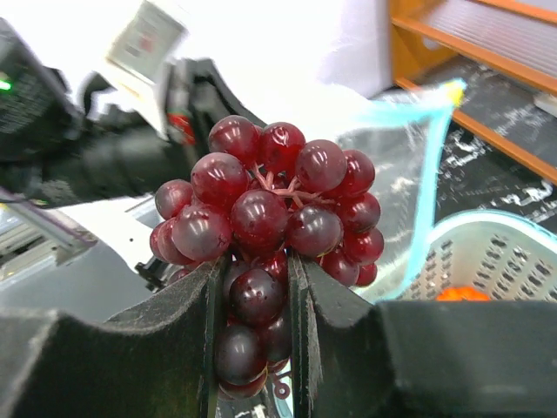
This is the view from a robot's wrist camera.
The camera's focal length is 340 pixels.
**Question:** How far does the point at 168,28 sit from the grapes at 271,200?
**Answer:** 10.3 cm

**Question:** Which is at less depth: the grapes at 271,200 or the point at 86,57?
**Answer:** the grapes at 271,200

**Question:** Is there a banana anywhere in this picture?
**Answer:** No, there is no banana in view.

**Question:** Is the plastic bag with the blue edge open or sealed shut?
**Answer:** Open

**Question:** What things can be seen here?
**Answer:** Red grapes, gripper fingers, a clear bag, a perforated basket, another robot gripper, an orange rack

